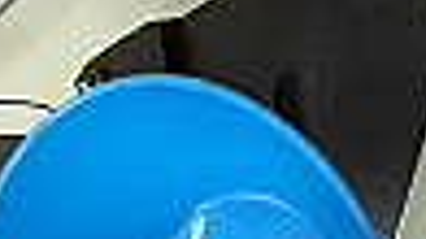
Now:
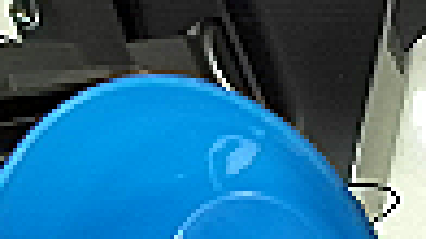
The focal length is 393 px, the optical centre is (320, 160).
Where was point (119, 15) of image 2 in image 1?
hidden
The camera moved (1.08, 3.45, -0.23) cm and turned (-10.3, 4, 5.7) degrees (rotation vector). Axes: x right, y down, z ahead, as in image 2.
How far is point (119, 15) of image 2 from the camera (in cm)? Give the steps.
Match in image 1: hidden, so can't triangulate
Estimated depth ≈ 59.4 cm
